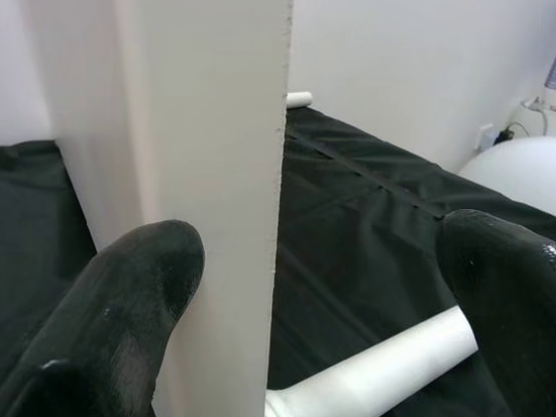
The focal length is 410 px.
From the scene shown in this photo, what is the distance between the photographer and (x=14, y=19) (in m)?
0.443

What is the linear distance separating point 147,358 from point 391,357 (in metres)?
0.201

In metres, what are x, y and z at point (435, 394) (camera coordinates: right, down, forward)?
(0.094, 0.110, 0.241)

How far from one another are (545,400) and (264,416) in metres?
0.137

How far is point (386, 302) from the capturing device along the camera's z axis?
31.9 cm

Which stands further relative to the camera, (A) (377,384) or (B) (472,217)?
(A) (377,384)

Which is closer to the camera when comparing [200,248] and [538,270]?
[538,270]

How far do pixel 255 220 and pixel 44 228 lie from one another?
13.44 inches

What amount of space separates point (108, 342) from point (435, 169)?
20.70 inches

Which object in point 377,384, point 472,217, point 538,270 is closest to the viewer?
point 538,270

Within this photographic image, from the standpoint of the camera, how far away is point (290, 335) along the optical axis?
28.7cm

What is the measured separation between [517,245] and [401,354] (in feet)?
0.609

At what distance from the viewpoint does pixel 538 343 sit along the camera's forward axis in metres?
0.065

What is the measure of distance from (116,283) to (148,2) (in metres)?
0.055

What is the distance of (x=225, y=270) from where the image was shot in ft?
0.373

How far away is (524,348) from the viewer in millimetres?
68

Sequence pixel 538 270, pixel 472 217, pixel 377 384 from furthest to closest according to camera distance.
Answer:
pixel 377 384
pixel 472 217
pixel 538 270

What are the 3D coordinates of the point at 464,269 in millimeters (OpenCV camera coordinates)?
(40, 13, 88)

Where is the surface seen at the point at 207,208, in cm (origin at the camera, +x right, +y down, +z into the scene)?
(-1.8, 0.0, 10.4)

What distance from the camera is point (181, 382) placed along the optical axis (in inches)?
4.90

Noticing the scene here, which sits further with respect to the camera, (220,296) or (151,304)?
(220,296)

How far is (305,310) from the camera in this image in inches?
12.17

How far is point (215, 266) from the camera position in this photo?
11.1cm
